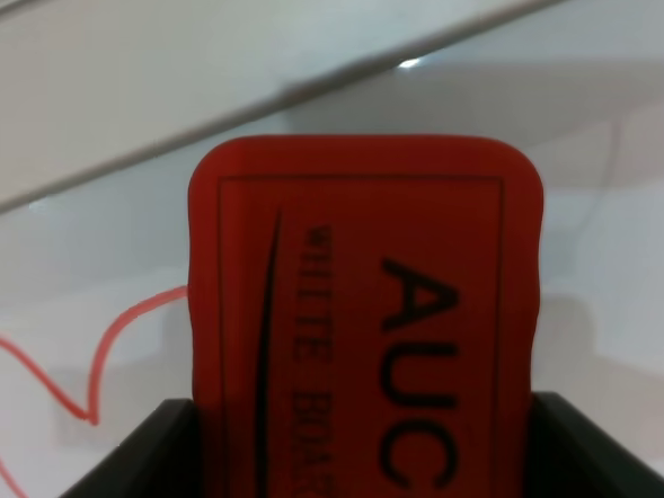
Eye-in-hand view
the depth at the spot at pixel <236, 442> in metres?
about 0.103 m

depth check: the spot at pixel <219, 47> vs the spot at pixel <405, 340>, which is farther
the spot at pixel <219, 47>

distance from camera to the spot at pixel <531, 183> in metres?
about 0.098 m

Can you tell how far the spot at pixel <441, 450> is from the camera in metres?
about 0.101 m

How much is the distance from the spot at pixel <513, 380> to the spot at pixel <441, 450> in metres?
about 0.015 m

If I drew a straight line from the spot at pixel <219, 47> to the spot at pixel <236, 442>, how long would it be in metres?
about 0.087 m

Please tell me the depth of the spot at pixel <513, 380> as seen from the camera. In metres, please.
about 0.101 m

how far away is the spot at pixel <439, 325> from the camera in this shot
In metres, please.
about 0.100 m

